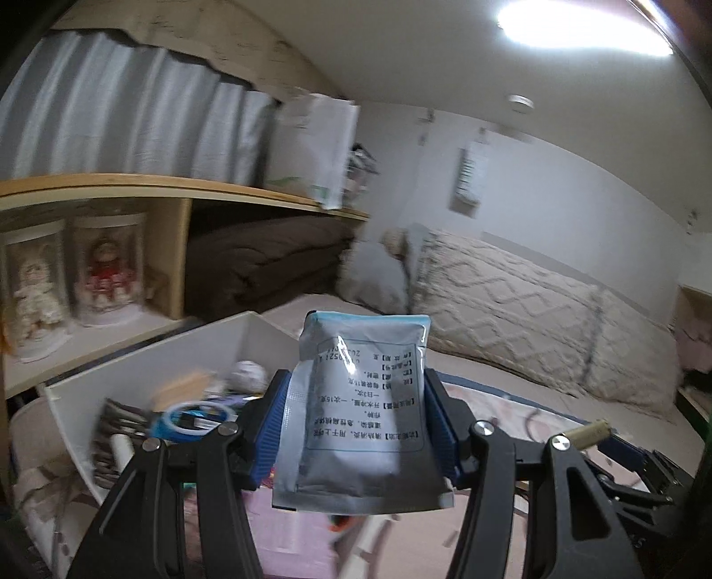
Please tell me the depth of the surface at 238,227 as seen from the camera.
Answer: Estimated at 612 millimeters.
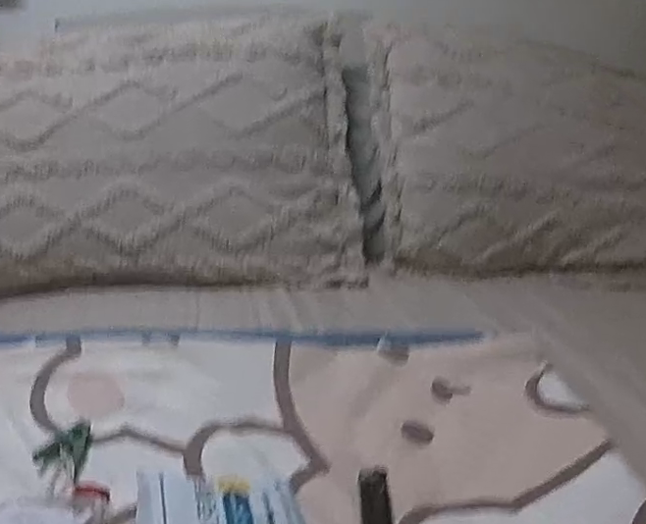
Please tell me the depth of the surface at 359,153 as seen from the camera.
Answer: Estimated at 860 millimeters.
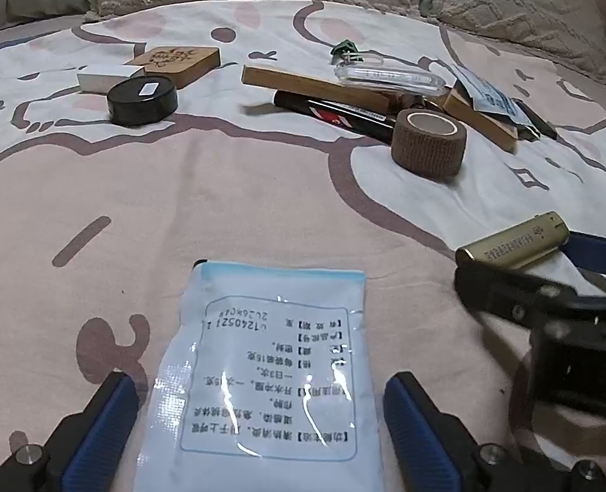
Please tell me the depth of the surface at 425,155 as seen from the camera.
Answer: Estimated at 189 millimeters.
